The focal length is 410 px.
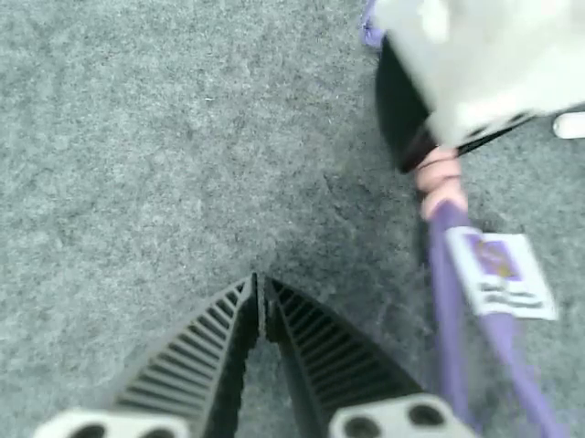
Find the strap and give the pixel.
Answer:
(457,302)

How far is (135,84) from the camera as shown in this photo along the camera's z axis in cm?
17.4

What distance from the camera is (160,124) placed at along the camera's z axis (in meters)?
0.170

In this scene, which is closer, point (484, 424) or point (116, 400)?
point (116, 400)

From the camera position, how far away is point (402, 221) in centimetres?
16.6

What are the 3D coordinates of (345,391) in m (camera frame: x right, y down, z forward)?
(0.010, 0.033, 0.079)

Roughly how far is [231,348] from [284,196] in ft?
0.266

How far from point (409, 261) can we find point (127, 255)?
0.108 m

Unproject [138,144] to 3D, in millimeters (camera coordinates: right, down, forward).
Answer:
(-61, -30, 167)

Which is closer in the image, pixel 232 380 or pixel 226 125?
pixel 232 380

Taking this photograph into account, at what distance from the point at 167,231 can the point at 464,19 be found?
120 mm

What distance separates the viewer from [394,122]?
0.385 ft

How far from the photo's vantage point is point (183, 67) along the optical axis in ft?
0.585

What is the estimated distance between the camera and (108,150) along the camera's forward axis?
0.542ft

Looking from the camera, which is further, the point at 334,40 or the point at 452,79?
the point at 334,40

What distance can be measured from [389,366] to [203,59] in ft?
0.490

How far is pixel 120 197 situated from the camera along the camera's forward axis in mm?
160

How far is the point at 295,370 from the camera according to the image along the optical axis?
3.57 inches
